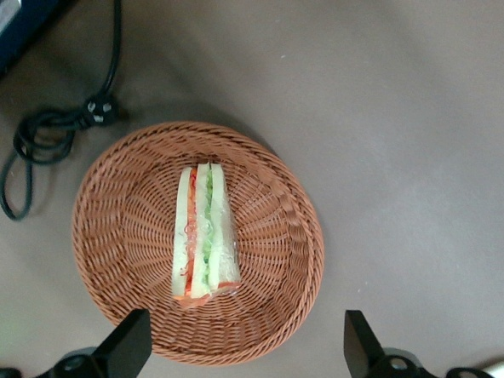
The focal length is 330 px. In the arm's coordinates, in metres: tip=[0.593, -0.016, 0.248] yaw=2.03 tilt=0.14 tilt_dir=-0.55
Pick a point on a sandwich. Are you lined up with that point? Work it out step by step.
Sandwich: pixel (205, 267)
Spot straight below the gripper: (285, 208)
Offset right in the picture ≈ -0.067 m
Offset up in the picture ≈ -0.035 m
Picture right, in the arm's axes = (cos(yaw), sin(yaw)) = (cos(2.03), sin(2.03)) = (-0.443, 0.896)
Picture up, in the arm's axes = (-sin(yaw), cos(yaw)) = (-0.896, -0.443)
Move = offset right × picture right + offset up × picture up = -0.067 × (-0.443, 0.896) + (-0.035) × (-0.896, -0.443) = (0.061, -0.045) m
New position = tip + move = (0.593, -0.016) + (0.061, -0.045) = (0.654, -0.061) m
Distance to move = √(0.061² + (-0.045)²) = 0.076 m
Lined up (within 0.02 m)? 0.076 ≥ 0.02, so no
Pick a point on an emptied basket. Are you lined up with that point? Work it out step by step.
Emptied basket: pixel (125, 203)
Spot straight below the gripper: (285, 208)
Offset right in the picture ≈ -0.200 m
Offset up in the picture ≈ 0.001 m
Picture right, in the arm's axes = (cos(yaw), sin(yaw)) = (cos(2.03), sin(2.03)) = (-0.443, 0.896)
Picture up, in the arm's axes = (-sin(yaw), cos(yaw)) = (-0.896, -0.443)
Move = offset right × picture right + offset up × picture up = -0.200 × (-0.443, 0.896) + 0.001 × (-0.896, -0.443) = (0.088, -0.180) m
New position = tip + move = (0.593, -0.016) + (0.088, -0.180) = (0.681, -0.196) m
Distance to move = √(0.088² + (-0.180)²) = 0.200 m
Lined up (within 0.02 m)? 0.200 ≥ 0.02, so no
